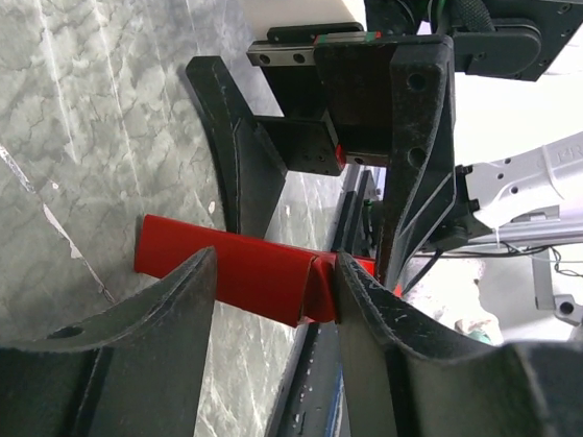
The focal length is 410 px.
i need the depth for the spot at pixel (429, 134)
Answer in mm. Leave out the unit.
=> 172
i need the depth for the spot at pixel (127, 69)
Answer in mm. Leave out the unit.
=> 183
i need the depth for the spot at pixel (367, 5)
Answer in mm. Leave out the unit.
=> 221
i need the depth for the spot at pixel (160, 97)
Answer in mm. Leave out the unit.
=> 202
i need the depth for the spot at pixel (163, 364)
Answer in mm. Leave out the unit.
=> 87
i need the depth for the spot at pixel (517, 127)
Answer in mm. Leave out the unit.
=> 700
